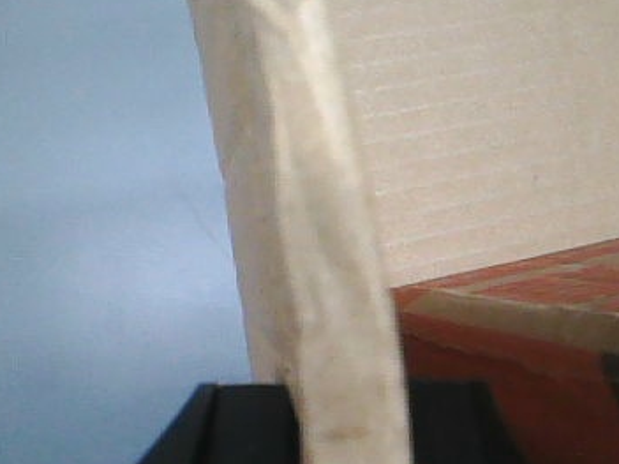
From where the picture was taken, the surface at 440,247 is about 28.0 centimetres away.
From where the picture was taken, the surface at 143,232 is about 107.6 centimetres away.
From where the picture was taken, the surface at 48,360 is about 106.9 centimetres away.
From where the picture was taken, the surface at 290,214 is about 9.1 centimetres away.
From where the picture was taken, the surface at 265,48 is about 9.0 centimetres away.
From where the picture was taken, the surface at 475,117 is about 28.7 centimetres away.
As the crow flies, the surface at 48,360 to the surface at 226,108 is 100.4 centimetres.
The surface at 440,247 and the surface at 475,117 are 4.6 centimetres apart.
